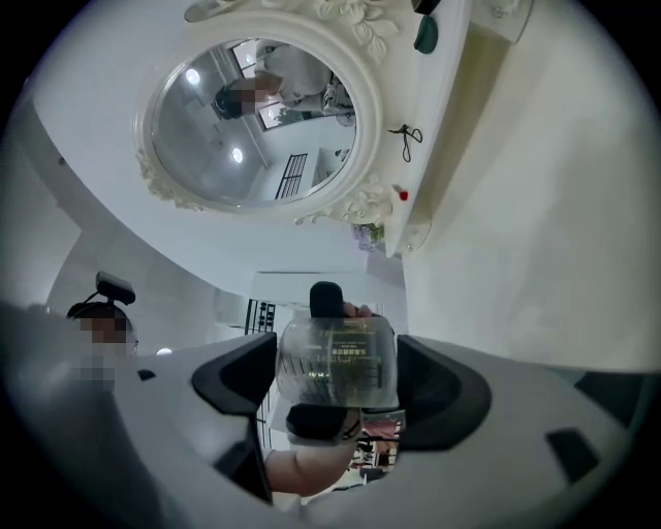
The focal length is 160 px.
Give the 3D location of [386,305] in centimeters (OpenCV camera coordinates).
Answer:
(40.3, 32.0, 110.9)

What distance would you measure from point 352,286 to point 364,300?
13.3 centimetres

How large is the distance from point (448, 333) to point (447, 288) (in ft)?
0.309

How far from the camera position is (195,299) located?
2958 mm

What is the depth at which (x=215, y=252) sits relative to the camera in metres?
0.931

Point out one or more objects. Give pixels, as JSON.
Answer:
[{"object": "small bottle", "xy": [337, 355]}]

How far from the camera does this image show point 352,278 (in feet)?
3.909

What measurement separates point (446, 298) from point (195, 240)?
120.1cm

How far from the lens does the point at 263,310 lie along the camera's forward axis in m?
3.355

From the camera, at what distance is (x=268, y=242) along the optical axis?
0.788m

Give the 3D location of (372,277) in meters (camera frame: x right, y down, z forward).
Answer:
(0.303, 0.115, 1.172)

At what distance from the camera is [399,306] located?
1094mm

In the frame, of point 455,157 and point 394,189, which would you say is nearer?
point 455,157

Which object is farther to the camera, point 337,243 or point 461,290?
point 337,243

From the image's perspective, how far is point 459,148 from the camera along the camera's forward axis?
0.192 m

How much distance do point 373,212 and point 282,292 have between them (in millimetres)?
1014

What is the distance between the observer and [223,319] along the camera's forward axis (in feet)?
11.380

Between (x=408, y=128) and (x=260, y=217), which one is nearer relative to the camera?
(x=408, y=128)
